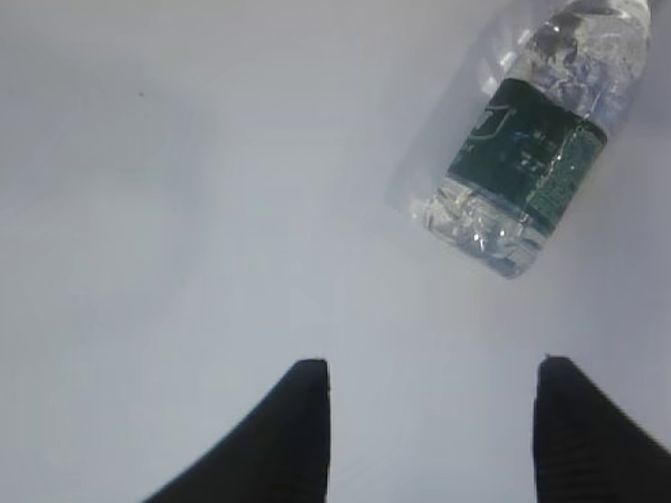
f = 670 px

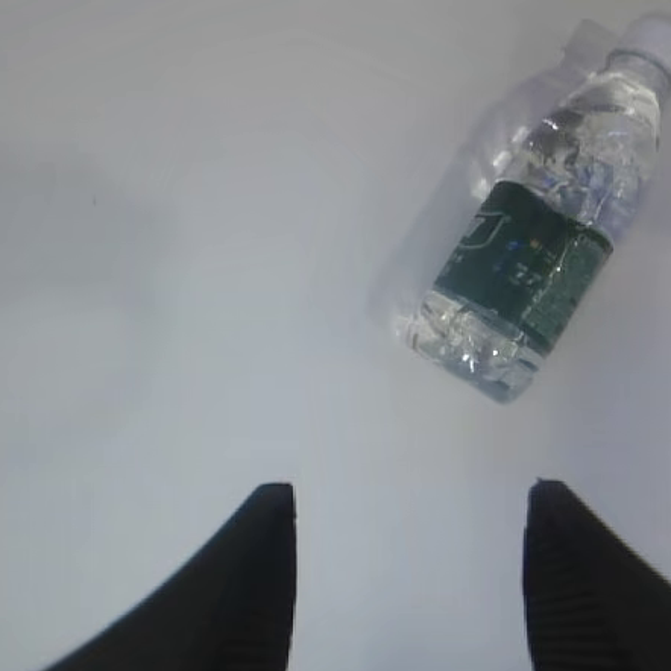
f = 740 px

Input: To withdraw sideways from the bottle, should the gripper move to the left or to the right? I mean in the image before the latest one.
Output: left
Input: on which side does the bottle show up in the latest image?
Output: right
